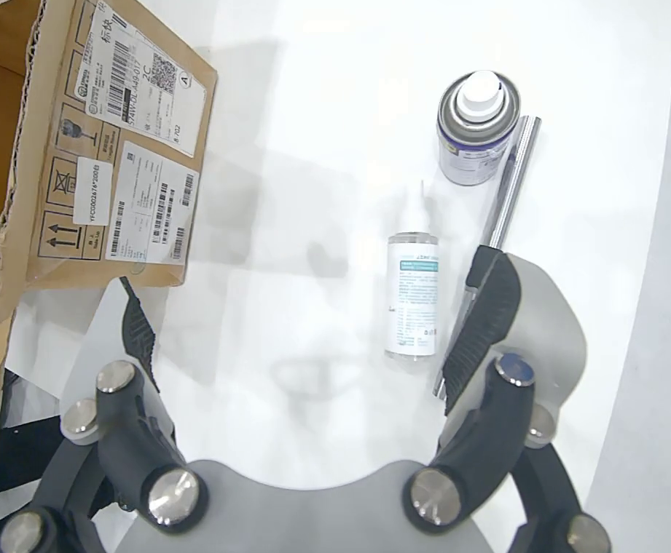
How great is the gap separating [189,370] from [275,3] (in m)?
0.402

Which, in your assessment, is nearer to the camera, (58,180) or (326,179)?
(58,180)

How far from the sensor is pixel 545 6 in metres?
0.263

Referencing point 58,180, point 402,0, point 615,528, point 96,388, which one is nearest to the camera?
point 96,388

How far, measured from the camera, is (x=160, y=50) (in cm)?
27.8

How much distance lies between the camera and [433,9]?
0.951 feet

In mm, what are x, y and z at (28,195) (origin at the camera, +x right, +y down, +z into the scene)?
(-179, -45, 190)

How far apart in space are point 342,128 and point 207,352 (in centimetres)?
26.4

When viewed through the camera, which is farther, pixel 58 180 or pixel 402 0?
pixel 402 0

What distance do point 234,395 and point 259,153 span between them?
24.4cm

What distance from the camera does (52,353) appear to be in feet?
1.474

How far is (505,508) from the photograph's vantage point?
11.17 inches

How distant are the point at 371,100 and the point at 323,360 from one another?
0.243m

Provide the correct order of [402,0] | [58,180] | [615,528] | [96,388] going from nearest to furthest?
[96,388] → [58,180] → [402,0] → [615,528]

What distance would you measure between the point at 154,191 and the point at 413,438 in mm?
313

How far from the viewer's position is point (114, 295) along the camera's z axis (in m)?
0.104

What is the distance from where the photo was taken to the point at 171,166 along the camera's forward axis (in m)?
0.327

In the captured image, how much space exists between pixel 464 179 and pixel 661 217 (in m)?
0.686

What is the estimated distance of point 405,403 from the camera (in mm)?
308

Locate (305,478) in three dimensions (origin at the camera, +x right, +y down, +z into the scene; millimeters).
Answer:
(-28, 186, 339)

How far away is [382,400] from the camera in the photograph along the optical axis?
0.314m

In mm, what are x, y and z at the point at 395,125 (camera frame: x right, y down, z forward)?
(53, -132, 304)
